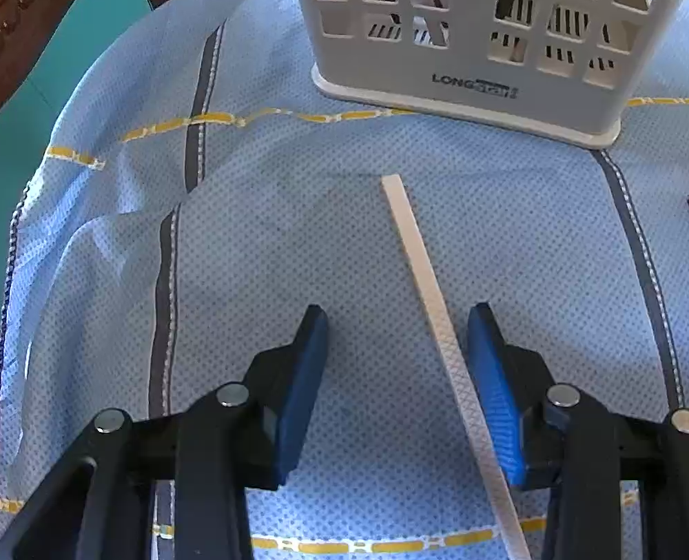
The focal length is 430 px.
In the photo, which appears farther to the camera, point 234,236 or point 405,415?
point 234,236

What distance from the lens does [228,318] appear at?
13.2 centimetres

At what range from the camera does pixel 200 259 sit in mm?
138

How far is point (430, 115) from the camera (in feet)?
0.51

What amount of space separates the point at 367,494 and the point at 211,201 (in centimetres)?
10.7

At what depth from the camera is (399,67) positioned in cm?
14.3

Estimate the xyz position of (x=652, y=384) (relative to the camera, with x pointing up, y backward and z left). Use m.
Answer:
(-0.039, -0.108, -0.097)

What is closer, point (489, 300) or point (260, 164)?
point (489, 300)

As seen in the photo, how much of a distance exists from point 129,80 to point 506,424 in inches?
7.94

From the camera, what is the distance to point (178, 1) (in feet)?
0.60

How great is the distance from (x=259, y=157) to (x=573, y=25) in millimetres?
118

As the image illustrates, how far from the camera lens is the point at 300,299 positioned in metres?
0.13

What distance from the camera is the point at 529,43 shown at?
0.11m

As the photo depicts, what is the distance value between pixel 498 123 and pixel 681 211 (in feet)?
0.27

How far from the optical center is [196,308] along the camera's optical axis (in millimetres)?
134

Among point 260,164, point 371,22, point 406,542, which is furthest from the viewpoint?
point 260,164

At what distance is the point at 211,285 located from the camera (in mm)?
136

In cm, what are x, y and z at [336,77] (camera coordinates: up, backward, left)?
(8.2, -15.9, 0.5)

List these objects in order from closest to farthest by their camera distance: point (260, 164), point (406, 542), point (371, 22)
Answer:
1. point (406, 542)
2. point (371, 22)
3. point (260, 164)

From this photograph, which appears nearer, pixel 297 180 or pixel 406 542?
pixel 406 542

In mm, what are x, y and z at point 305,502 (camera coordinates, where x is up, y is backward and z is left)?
(-65, -111, 13)

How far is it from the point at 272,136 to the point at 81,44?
737 mm

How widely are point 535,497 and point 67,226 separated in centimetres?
19.7
